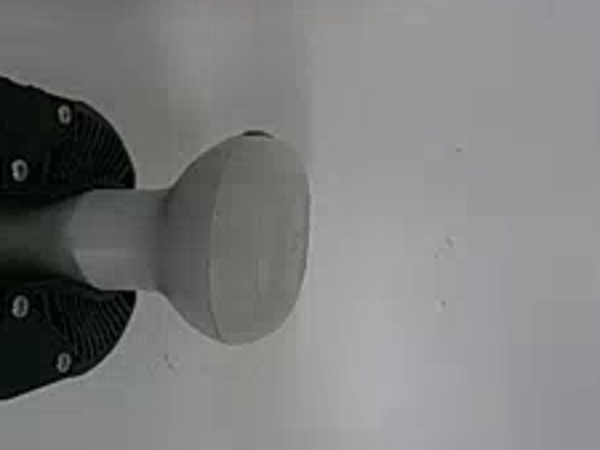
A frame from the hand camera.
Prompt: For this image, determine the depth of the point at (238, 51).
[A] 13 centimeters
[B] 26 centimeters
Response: [B]

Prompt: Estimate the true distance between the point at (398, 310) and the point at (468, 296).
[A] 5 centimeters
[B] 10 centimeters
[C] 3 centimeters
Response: [A]

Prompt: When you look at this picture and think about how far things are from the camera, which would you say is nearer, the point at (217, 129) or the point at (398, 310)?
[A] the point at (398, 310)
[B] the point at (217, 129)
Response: [B]

